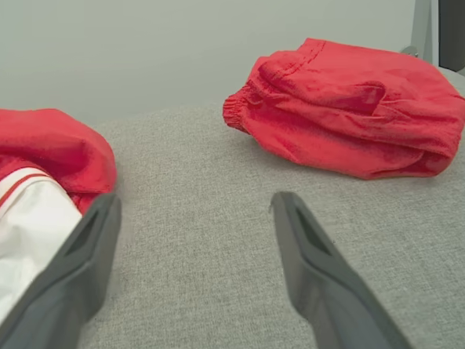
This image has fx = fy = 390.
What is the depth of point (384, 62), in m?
0.288
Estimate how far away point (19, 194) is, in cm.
22.5
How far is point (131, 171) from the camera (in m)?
0.320
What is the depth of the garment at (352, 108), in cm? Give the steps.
Real span ≈ 13.8 cm
Edges: (245, 84), (460, 134)
Span in the image = sqrt((460 - 245)^2 + (134 - 84)^2) = 221 px
Depth = focal length * real span / span in the image = 390 * 13.8 / 221 = 24.4 cm
